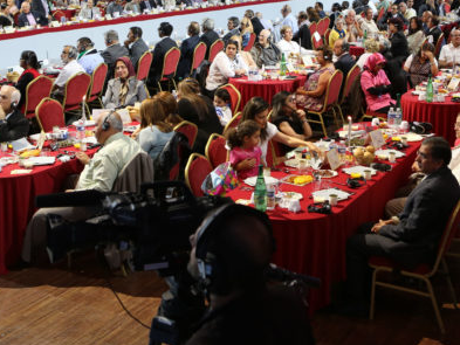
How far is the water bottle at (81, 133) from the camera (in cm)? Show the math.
Edge pixels: (80, 119), (81, 151)
True span: about 25.8 cm
Span in the image = sqrt((81 - 80)^2 + (151 - 119)^2) = 32 px
Focal length: about 700 px
Depth = focal length * true span / span in the image = 700 * 25.8 / 32 = 564.4 cm
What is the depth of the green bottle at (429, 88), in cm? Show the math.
Edge pixels: (430, 77), (429, 102)
True span: about 25.4 cm
Span in the image = sqrt((430 - 429)^2 + (102 - 77)^2) = 25 px
Depth = focal length * true span / span in the image = 700 * 25.4 / 25 = 711.2 cm
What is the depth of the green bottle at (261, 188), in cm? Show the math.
Edge pixels: (260, 164), (260, 210)
True span: about 27.1 cm
Span in the image = 210 - 164 = 46 px
Depth = focal length * true span / span in the image = 700 * 27.1 / 46 = 412.4 cm
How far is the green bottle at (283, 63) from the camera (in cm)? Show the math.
Edge pixels: (283, 52), (283, 76)
True span: about 28.9 cm
Span in the image = 76 - 52 = 24 px
Depth = focal length * true span / span in the image = 700 * 28.9 / 24 = 842.9 cm
